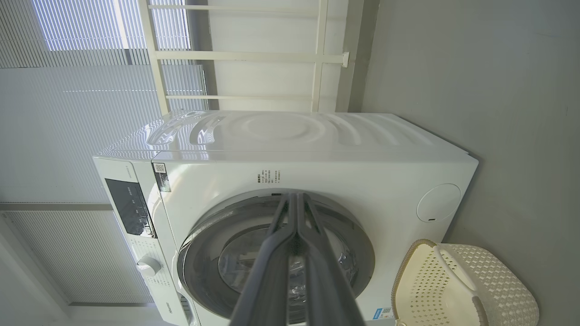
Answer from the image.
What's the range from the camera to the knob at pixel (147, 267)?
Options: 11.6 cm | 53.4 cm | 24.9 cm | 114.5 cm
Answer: 53.4 cm
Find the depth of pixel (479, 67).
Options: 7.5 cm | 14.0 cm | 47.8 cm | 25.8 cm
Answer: 47.8 cm
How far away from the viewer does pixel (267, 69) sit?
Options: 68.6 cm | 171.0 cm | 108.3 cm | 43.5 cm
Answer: 108.3 cm
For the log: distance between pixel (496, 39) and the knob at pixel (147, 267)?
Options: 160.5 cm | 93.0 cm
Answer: 93.0 cm
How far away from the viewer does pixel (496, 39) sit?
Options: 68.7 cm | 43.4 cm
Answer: 43.4 cm
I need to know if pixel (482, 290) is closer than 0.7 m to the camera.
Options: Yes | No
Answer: Yes
